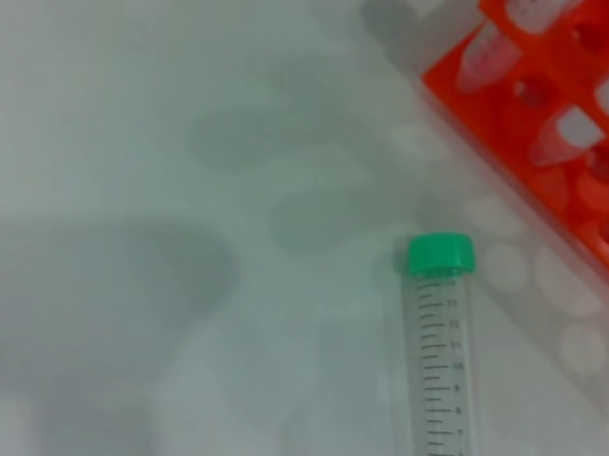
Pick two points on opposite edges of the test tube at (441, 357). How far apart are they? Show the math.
Real size: about 2.0 cm
Opposite edges: (407, 357), (468, 357)
Apparent size = 468 - 407 = 61 px
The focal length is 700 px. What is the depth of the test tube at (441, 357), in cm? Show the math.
Depth = focal length * real size / apparent size = 700 * 2.0 / 61 = 23.0 cm
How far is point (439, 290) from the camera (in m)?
0.23
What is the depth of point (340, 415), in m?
0.22
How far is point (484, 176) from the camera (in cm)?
25.6
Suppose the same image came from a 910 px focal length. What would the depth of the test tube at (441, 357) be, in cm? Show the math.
Depth = focal length * real size / apparent size = 910 * 2.0 / 61 = 29.8 cm
